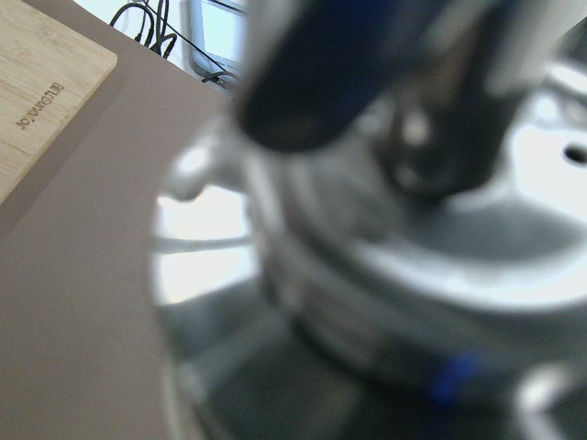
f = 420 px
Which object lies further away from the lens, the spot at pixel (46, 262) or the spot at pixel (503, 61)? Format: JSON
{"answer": "spot at pixel (46, 262)"}
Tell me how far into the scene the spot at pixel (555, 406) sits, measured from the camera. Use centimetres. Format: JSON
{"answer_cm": 17.6}
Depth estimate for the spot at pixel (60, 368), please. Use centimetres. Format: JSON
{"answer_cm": 31.5}
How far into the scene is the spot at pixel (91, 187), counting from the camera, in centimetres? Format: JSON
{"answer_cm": 40.0}
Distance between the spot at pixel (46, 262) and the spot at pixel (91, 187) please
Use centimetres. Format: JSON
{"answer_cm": 8.5}
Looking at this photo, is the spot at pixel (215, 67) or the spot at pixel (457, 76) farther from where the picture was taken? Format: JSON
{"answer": "spot at pixel (215, 67)"}
